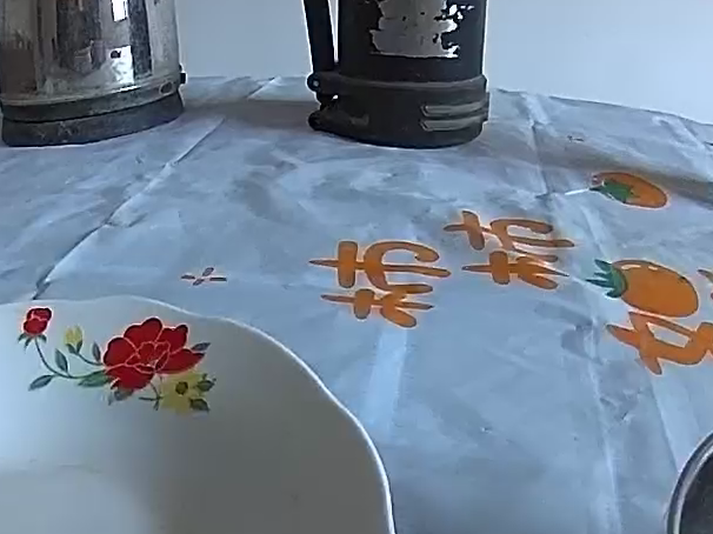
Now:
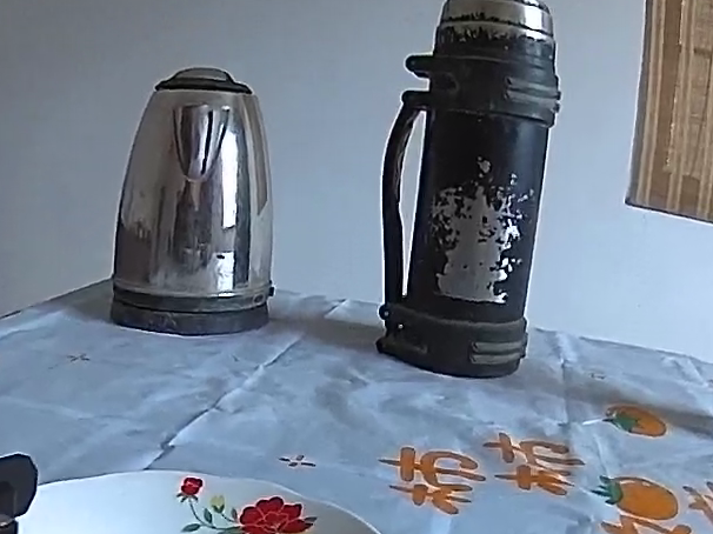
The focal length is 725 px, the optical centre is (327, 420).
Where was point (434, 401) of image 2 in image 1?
[380, 180]
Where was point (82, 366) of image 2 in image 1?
out of view
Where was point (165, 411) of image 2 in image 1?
[48, 238]
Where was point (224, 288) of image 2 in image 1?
[123, 84]
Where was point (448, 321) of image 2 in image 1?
[391, 84]
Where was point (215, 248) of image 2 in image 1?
[109, 44]
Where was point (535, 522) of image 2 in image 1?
[520, 331]
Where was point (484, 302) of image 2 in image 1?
[431, 58]
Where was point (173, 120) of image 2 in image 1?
out of view
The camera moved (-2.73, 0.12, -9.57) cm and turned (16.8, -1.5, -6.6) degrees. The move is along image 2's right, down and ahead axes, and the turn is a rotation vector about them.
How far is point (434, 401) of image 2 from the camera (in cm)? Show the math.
Same point in image 1: (380, 180)
Lens distortion: too large to triangulate
Depth ≈ 54.2 cm
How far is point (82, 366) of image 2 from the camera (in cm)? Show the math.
Same point in image 1: out of view, so can't triangulate
Depth ≈ 55.1 cm
